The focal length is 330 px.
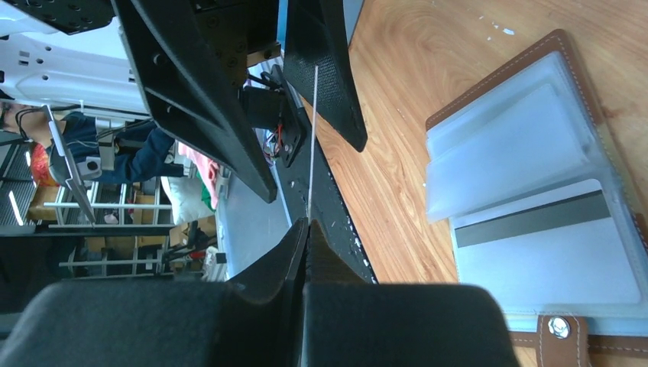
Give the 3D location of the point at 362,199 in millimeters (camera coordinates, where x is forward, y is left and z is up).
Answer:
(330, -42, -18)

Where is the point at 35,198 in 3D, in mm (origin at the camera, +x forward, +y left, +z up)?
(3714, 3263, -191)

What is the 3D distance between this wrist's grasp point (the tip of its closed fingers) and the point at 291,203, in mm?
331

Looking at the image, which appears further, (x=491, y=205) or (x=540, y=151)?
(x=491, y=205)

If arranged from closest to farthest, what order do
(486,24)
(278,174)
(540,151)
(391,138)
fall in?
1. (540,151)
2. (486,24)
3. (391,138)
4. (278,174)

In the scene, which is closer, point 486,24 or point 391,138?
point 486,24

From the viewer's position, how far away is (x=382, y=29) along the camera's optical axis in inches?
12.52

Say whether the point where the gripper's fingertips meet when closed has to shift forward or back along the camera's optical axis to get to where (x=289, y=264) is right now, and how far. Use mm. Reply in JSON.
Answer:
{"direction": "back", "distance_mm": 60}

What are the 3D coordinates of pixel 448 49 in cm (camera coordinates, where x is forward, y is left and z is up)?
(24.4, -9.5, 9.9)

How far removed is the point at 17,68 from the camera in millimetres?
355

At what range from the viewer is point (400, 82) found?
290 mm

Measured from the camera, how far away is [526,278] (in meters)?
0.172

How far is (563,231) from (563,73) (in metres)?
0.079

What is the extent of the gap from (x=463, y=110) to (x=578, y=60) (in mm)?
65

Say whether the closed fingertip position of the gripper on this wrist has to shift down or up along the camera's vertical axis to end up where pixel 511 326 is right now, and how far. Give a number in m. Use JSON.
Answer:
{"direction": "down", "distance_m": 0.061}

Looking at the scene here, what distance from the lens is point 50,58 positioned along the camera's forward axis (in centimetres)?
36.8

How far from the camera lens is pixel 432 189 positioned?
22.9 cm

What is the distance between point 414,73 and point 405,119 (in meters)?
0.039

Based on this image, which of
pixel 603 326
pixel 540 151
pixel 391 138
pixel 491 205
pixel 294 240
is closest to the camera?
pixel 294 240

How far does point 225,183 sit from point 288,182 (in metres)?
0.408

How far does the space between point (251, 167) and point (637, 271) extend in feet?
0.550

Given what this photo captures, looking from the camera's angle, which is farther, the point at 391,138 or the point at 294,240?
the point at 391,138

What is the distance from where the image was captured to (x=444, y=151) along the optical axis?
0.732 ft

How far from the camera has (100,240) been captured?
12.747 ft

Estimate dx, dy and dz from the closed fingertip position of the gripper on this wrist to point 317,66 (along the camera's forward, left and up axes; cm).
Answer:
(2.3, -0.4, 8.0)

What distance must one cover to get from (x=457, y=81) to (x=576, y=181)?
0.110m

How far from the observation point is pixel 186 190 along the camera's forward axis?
1.691 m
